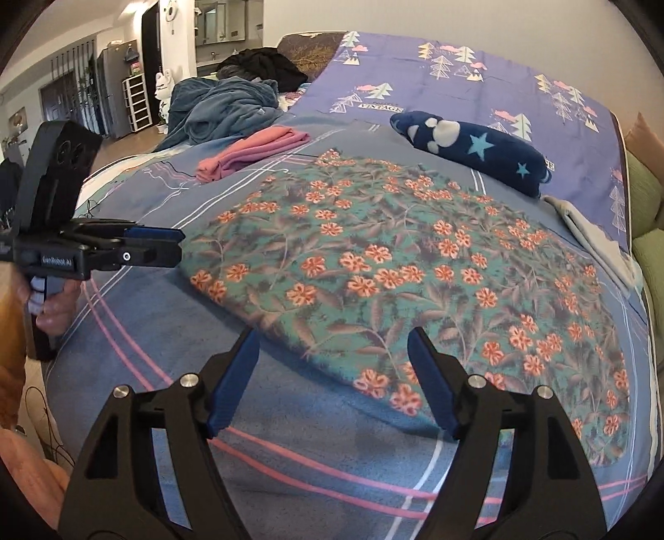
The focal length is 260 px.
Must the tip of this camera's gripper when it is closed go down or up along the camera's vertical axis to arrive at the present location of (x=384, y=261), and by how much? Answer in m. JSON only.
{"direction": "up", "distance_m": 0.038}

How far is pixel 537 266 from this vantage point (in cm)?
19.9

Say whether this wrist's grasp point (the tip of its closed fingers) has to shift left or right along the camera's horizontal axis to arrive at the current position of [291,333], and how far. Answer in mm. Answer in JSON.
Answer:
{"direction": "left", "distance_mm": 26}

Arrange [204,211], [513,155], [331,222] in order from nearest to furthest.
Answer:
[331,222]
[204,211]
[513,155]

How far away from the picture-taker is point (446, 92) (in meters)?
0.767

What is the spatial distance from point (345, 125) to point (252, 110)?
36.4cm

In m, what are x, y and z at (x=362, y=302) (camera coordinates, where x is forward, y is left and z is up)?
(0.166, -0.020, -0.025)

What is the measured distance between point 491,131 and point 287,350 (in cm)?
50.6

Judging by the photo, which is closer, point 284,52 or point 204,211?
point 204,211

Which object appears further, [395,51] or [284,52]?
[284,52]

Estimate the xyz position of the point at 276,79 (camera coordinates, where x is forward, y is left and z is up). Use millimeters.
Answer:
(958, 268, 875)

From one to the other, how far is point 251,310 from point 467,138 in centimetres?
47.6

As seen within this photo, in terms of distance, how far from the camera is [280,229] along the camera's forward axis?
0.209 m

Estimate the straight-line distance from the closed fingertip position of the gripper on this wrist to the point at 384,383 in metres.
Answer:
0.040

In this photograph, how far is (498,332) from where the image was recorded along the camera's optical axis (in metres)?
0.148

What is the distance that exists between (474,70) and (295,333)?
1.245 metres

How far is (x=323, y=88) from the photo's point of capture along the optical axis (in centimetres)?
94.9

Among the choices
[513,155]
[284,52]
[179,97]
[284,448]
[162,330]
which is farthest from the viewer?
[284,52]

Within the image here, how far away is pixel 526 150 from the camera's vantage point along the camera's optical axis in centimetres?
32.2

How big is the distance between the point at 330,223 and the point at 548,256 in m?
0.252

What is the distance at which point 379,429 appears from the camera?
11.6 centimetres

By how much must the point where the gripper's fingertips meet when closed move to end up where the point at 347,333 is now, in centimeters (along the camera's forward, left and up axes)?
(2.1, -0.8, -0.6)

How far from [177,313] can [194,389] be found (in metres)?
0.124

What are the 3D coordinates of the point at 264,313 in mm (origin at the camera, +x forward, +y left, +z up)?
(158, 44, -32)

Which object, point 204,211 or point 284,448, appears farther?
point 204,211

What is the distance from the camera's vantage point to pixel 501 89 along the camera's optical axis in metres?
0.692

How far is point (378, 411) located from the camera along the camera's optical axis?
0.405 ft
